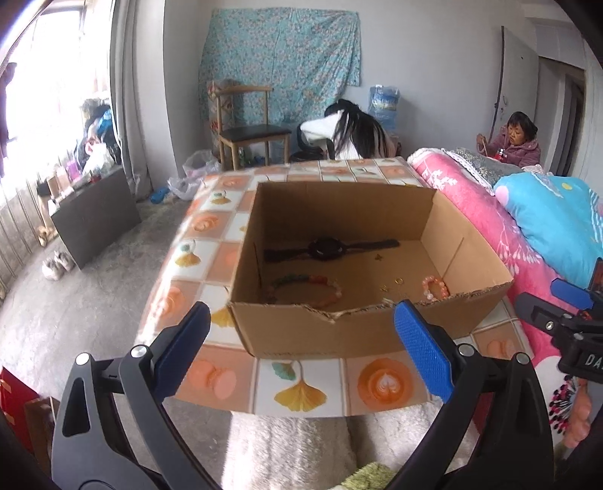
- pixel column 425, row 173 or pixel column 264, row 184 nearer camera: Pixel column 264, row 184.
- pixel column 204, row 117 or pixel column 304, row 386 nearer camera: Pixel column 304, row 386.
- pixel column 338, row 415 or pixel column 210, row 287 nearer camera: Pixel column 338, row 415.
- est. distance pixel column 425, row 173 to pixel column 304, row 386: 76.1 cm.
- viewer distance to pixel column 194, row 298: 29.7 cm.
- distance pixel column 210, row 287 to pixel column 338, row 415: 24.4 cm.
